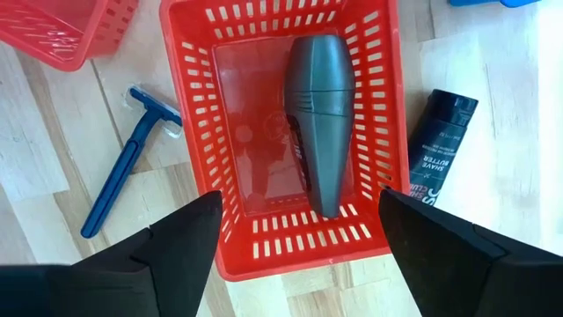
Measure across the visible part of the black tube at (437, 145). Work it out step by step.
True size ≈ 3.0 cm
Edge pixels: (412, 134), (455, 153)
Apparent size = √((455 − 412)² + (153 − 134)²) = 47 px
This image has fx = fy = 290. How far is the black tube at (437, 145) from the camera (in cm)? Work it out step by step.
Depth = focal length × true size / apparent size = 290 × 3.0 / 47 = 18.5 cm
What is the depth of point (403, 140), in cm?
15.1
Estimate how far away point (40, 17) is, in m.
0.17
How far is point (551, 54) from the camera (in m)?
0.20
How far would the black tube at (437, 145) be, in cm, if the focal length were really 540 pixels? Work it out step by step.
Depth = focal length × true size / apparent size = 540 × 3.0 / 47 = 34.5 cm
